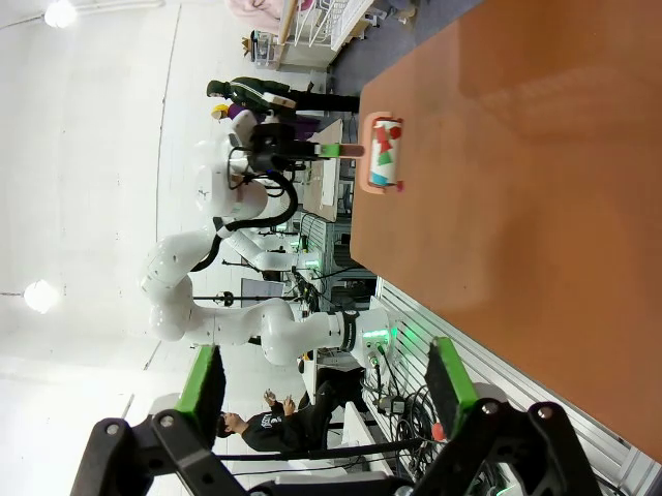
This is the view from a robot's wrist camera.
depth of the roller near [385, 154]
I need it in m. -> 0.597 m
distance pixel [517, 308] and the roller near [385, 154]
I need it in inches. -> 12.6 in
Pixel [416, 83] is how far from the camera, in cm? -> 87.4 cm
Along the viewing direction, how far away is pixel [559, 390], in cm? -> 39.8 cm
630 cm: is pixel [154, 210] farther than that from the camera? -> nope
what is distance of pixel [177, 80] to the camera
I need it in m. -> 3.280 m
